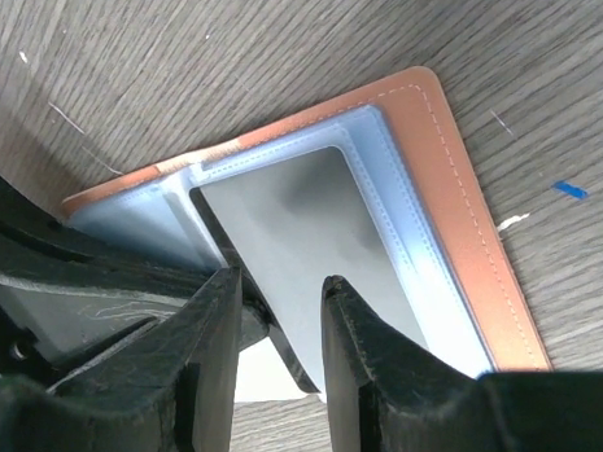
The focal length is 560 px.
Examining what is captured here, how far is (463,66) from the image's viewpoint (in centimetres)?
12.9

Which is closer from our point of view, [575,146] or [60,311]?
[575,146]

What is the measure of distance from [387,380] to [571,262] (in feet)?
0.282

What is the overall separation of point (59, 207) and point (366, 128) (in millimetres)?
146

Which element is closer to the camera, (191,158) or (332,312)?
(332,312)

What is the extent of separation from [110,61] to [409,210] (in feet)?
0.341

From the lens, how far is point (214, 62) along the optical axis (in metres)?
0.159

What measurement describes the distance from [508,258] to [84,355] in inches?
5.26

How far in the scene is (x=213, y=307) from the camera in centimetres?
11.5

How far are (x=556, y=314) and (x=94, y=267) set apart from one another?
0.139 metres

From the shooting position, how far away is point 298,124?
0.156 m

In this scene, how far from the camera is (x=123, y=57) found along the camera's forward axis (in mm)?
172

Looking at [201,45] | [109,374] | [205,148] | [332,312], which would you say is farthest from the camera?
[205,148]

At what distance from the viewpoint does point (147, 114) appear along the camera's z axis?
181mm

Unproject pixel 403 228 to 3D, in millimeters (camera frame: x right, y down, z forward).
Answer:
(29, 1, 158)

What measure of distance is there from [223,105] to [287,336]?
0.274ft

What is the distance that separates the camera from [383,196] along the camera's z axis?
0.510 ft

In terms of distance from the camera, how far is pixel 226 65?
0.516 feet

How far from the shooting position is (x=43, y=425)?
39 millimetres

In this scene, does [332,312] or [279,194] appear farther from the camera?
[279,194]

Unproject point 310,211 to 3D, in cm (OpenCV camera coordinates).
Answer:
(0.3, -0.4, 16.9)

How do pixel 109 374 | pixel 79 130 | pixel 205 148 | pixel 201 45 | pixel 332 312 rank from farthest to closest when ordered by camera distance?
pixel 79 130 → pixel 205 148 → pixel 201 45 → pixel 332 312 → pixel 109 374

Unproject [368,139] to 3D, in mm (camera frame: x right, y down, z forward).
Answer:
(18, -23, 148)
